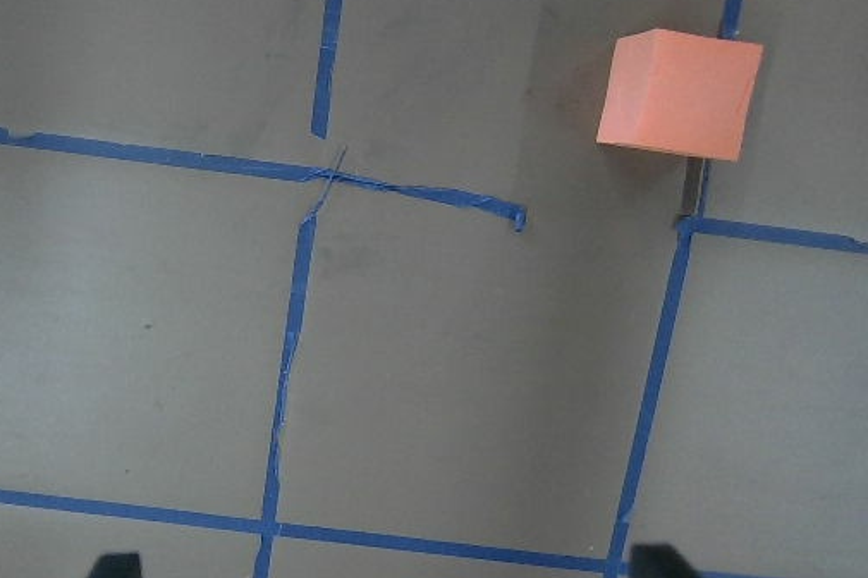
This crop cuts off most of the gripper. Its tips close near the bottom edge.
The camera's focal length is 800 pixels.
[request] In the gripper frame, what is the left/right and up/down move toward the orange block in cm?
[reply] 17.8 centimeters to the right, then 13.2 centimeters up
